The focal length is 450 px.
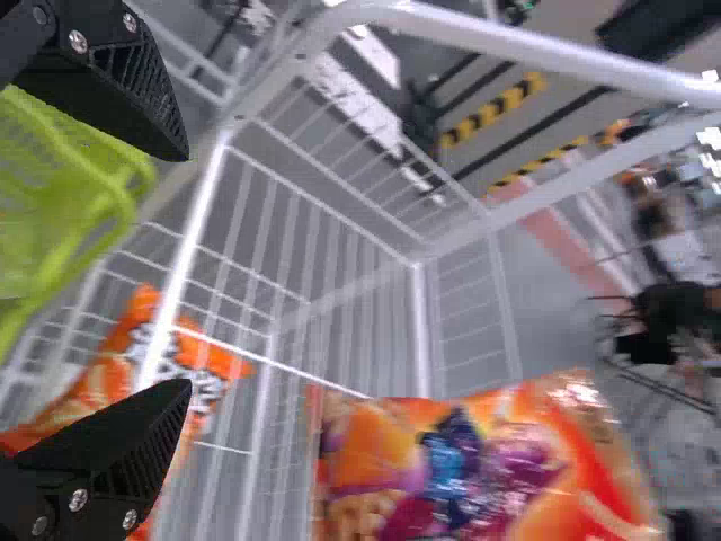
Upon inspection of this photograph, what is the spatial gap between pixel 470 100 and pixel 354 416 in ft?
10.56

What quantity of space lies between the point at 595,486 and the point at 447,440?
91 mm

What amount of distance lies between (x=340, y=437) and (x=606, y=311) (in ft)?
16.29

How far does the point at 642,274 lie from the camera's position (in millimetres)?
5189

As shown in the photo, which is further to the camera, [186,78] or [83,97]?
[186,78]

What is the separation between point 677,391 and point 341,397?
4.71m

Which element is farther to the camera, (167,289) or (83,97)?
(167,289)

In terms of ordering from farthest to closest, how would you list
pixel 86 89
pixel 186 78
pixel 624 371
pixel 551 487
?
pixel 624 371 > pixel 186 78 > pixel 551 487 > pixel 86 89

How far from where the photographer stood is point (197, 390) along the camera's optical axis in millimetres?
477

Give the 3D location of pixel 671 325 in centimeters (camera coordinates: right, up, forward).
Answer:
(254.7, -47.8, 365.7)

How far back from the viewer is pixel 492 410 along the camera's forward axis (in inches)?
11.82

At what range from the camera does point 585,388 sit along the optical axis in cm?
32.1

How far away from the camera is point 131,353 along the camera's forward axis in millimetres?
454

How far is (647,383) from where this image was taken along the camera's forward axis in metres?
4.10

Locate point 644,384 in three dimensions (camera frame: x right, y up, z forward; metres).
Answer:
(2.625, -1.103, 4.135)

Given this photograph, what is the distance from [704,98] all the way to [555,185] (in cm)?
12.4

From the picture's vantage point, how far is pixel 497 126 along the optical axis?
318.1 centimetres

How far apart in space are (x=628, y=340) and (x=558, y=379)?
14.245 ft

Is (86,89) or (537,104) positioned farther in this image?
(537,104)

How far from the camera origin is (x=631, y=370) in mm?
4182

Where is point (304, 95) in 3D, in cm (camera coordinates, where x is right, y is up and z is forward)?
(-32.1, 91.5, 234.1)

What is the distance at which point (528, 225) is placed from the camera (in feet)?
13.86

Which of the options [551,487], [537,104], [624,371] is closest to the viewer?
[551,487]
